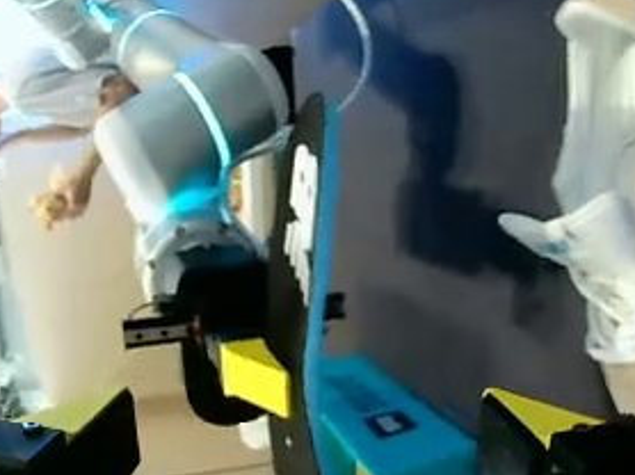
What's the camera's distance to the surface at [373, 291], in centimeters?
Roughly 78.1 centimeters from the viewpoint.
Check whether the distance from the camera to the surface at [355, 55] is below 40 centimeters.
no
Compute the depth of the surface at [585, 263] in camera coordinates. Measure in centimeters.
22.4 centimeters, roughly.
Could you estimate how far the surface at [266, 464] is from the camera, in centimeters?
It's roughly 257.5 centimeters from the lens.
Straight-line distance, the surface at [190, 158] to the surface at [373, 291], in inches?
It comes to 17.2 inches.
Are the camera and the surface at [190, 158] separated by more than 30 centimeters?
yes
